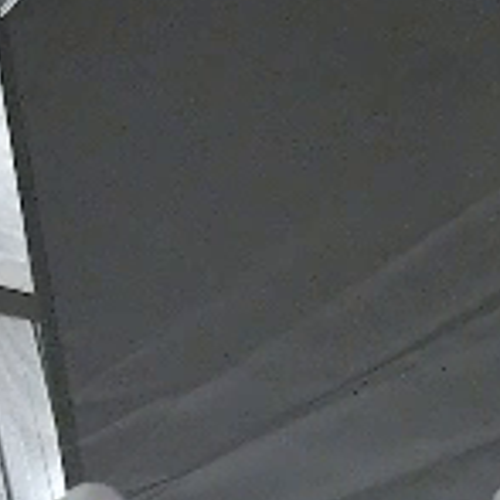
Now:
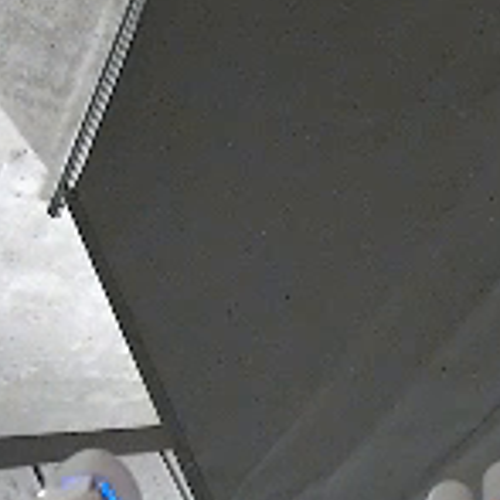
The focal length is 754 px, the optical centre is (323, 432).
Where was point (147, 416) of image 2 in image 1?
[23, 281]
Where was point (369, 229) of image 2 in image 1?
[286, 169]
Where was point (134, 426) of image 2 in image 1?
[7, 287]
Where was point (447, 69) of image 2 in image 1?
[398, 44]
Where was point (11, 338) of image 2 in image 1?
out of view
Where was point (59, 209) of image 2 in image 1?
out of view
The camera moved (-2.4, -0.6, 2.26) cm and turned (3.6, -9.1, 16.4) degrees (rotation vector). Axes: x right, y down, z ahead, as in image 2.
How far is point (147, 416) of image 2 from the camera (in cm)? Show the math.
In image 1: (23, 281)
Lens distortion: small, but non-square pixels can throw off triangulation
Depth by eye ≈ 208.0 cm
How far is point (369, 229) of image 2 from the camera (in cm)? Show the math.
In image 1: (286, 169)
Lens distortion: small, but non-square pixels can throw off triangulation
Depth by eye ≈ 81.0 cm
